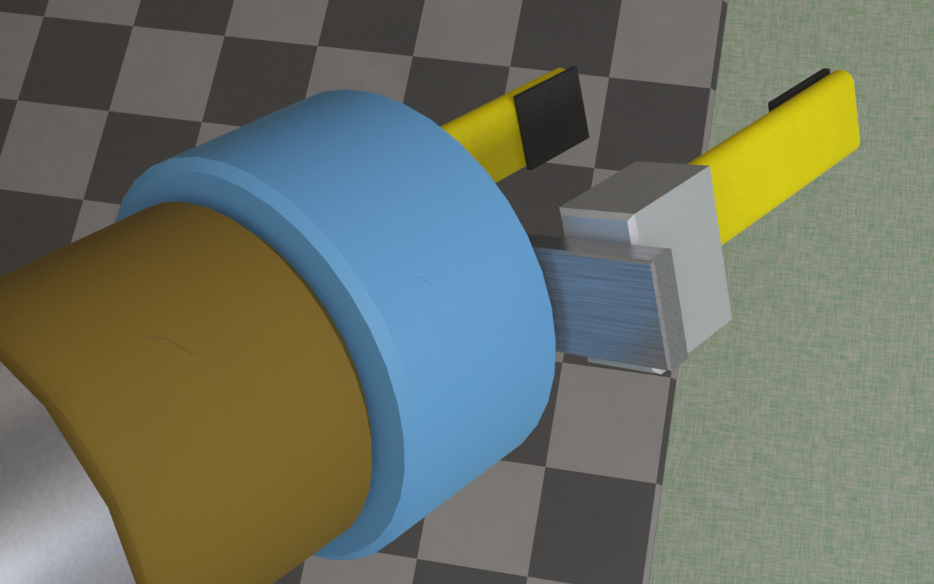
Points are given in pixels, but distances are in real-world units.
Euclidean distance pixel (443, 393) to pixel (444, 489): 22 mm
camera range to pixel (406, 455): 237 mm
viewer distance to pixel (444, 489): 252 mm
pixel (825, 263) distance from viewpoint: 1546 mm
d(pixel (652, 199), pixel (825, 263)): 1339 mm
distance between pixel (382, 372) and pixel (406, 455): 15 mm
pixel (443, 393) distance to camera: 237 mm
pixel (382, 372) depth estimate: 231 mm
